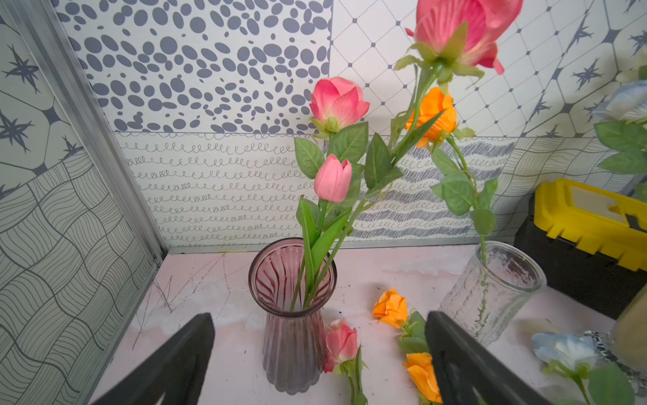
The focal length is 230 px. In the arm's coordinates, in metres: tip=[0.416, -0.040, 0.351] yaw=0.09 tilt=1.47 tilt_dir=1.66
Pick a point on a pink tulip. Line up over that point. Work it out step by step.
Pink tulip: at (335, 173)
Where the gripper would land: below the image
Gap right in the image ≈ 0.017 m
Gap up in the image ≈ 0.149 m
Image right, in the arm's axes = (cos(yaw), sin(yaw)) = (cos(0.09), sin(0.09)) = (0.996, 0.090)
Image up, in the arm's axes = (-sin(yaw), cos(yaw)) = (-0.090, 0.996)
Move = gap right · image right + gap up · image up = 0.017 · (0.996, 0.090) + 0.149 · (-0.090, 0.996) = (0.004, 0.150) m
New position = tip + move = (0.416, -0.040) + (0.004, 0.150) = (0.420, 0.110) m
Length of the move = √(0.004² + 0.150²) = 0.150 m
Lined up already (within 0.02 m)? 0.150 ≥ 0.02, so no
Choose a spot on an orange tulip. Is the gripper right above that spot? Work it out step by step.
Orange tulip: at (389, 311)
Where the gripper would land: below the image
Gap right in the image ≈ 0.128 m
Gap up in the image ≈ 0.183 m
Image right, in the arm's axes = (cos(yaw), sin(yaw)) = (cos(0.09), sin(0.09)) = (0.996, 0.090)
Image up, in the arm's axes = (-sin(yaw), cos(yaw)) = (-0.090, 0.996)
Move = gap right · image right + gap up · image up = 0.128 · (0.996, 0.090) + 0.183 · (-0.090, 0.996) = (0.111, 0.194) m
New position = tip + move = (0.416, -0.040) + (0.111, 0.194) = (0.527, 0.154) m
Length of the move = √(0.111² + 0.194²) = 0.224 m
Lined up (within 0.02 m)? 0.224 ≥ 0.02, so no
